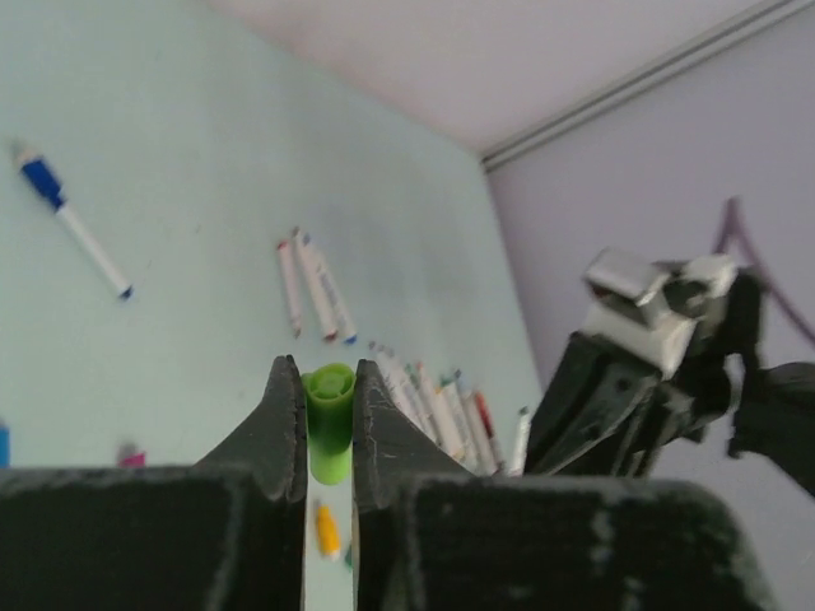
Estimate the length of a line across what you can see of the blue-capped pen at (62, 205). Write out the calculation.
Actual size ≈ 12.3 cm
Edges: (14, 141), (131, 296)
Size in pixels = √((131 − 14)² + (296 − 141)²) = 194 px
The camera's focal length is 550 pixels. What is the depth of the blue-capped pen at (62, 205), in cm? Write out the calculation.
Depth = focal length × actual size ÷ size in pixels = 550 × 12.3 ÷ 194 = 34.9 cm
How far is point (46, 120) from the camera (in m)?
0.372
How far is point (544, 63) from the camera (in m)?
0.724
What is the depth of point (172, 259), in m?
0.413
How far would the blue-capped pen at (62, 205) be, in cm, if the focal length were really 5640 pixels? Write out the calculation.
Depth = focal length × actual size ÷ size in pixels = 5640 × 12.3 ÷ 194 = 357.6 cm
